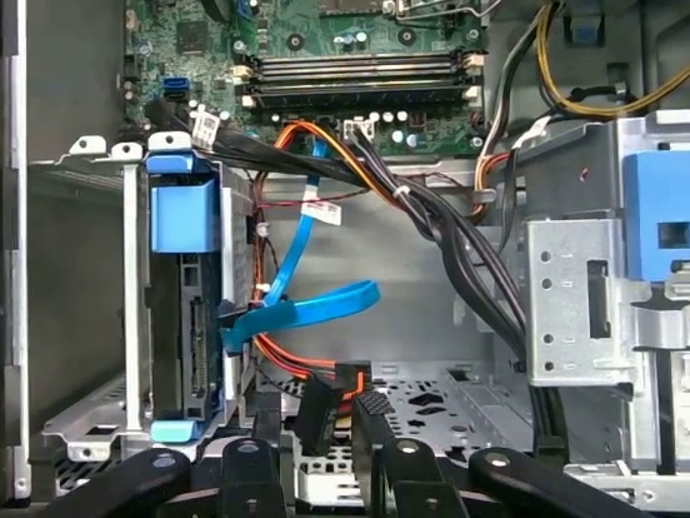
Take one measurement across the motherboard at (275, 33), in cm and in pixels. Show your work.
Real size ≈ 24.3 cm
Edge pixels: (125, 29), (483, 39)
Size in pixels = √((483 − 125)² + (39 − 29)²) = 358 px
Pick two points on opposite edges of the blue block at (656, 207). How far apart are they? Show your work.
Real size ≈ 4.5 cm
Edge pixels: (656, 152), (656, 282)
Size in pixels = 282 − 152 = 130 px
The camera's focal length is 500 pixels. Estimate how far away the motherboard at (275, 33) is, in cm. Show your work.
Depth = focal length × real size / size in pixels = 500 × 24.3 / 358 = 33.9 cm
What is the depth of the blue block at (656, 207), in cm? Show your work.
Depth = focal length × real size / size in pixels = 500 × 4.5 / 130 = 17.3 cm
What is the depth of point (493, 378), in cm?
32.2
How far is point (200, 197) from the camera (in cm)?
19.7
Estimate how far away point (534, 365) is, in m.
0.180
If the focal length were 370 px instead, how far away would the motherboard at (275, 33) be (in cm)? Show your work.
Depth = focal length × real size / size in pixels = 370 × 24.3 / 358 = 25.1 cm
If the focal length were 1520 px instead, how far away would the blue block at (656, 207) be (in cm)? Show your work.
Depth = focal length × real size / size in pixels = 1520 × 4.5 / 130 = 52.6 cm
